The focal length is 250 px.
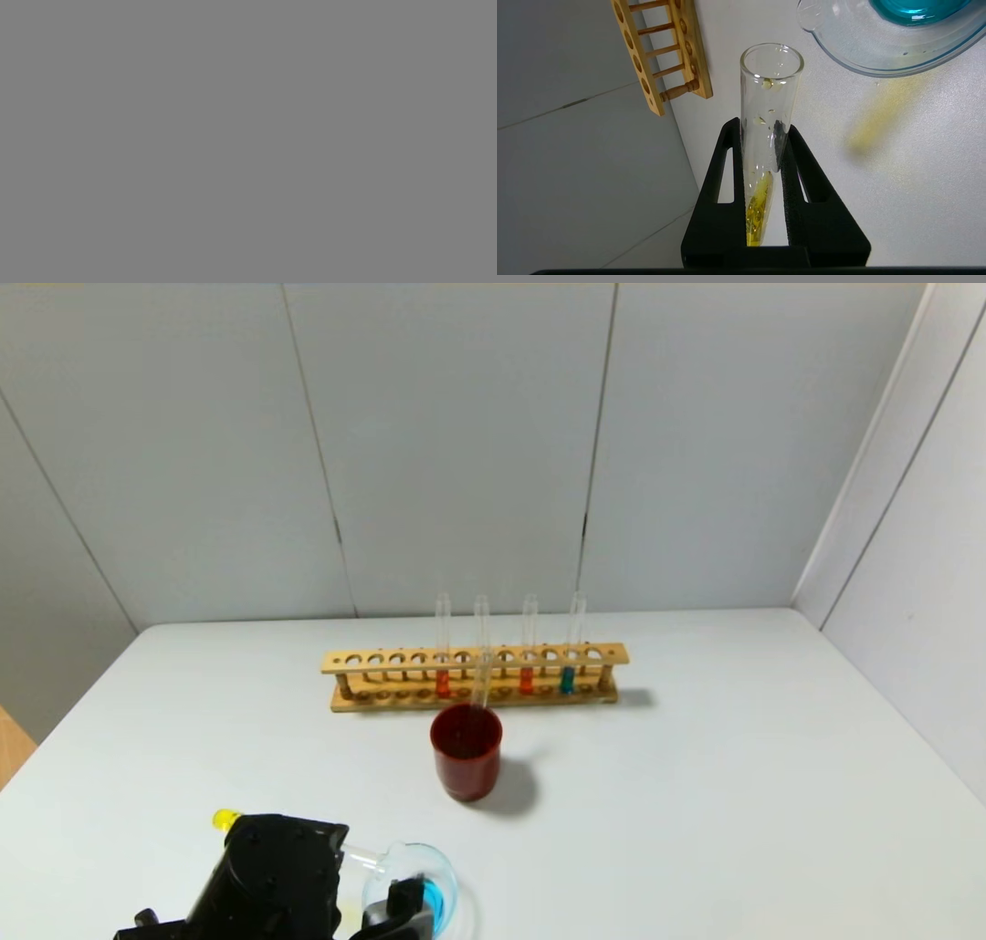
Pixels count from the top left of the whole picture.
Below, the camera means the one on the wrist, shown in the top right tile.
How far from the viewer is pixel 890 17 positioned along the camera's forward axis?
0.452 feet

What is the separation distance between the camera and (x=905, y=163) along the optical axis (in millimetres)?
171

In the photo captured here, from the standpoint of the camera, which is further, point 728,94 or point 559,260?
point 559,260

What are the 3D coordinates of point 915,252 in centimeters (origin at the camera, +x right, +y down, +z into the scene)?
(14.2, 9.4, 19.6)

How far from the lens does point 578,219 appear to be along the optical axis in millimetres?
552

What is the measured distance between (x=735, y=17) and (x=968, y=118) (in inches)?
8.26

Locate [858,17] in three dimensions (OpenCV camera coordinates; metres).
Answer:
(0.072, -0.071, 0.147)

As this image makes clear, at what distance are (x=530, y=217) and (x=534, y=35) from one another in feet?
1.156

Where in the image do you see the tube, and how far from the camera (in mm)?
[768, 115], 99 mm

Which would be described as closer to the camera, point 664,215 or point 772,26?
point 772,26

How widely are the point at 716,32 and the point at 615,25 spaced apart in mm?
273

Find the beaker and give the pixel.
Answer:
[878, 57]

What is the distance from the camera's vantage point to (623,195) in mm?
599

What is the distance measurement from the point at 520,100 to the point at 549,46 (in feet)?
0.345

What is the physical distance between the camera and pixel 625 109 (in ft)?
1.729

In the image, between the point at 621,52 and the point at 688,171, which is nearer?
the point at 621,52

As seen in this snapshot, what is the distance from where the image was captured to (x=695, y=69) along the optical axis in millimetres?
361

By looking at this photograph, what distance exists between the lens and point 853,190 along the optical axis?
0.224 meters

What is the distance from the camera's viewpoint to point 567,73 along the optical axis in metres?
0.440
